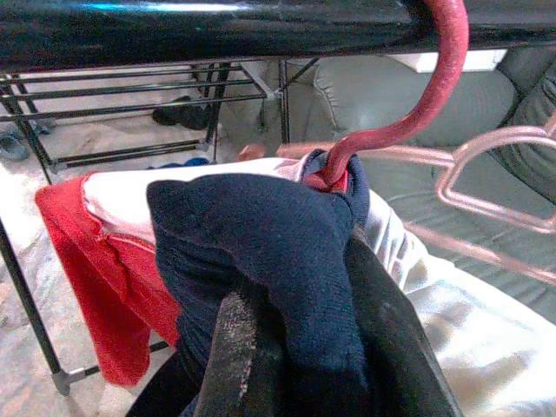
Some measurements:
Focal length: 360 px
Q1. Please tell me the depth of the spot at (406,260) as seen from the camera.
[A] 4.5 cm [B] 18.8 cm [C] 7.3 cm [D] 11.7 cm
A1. [D]

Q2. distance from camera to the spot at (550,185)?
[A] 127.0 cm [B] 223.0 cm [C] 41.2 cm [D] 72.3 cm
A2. [D]

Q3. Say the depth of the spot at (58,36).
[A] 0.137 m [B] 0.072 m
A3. [B]

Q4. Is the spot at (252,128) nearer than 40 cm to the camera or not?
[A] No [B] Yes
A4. [A]

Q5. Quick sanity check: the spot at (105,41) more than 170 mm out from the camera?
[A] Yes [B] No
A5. [B]

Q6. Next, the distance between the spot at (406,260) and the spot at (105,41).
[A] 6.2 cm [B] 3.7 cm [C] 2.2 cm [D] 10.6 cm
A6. [D]

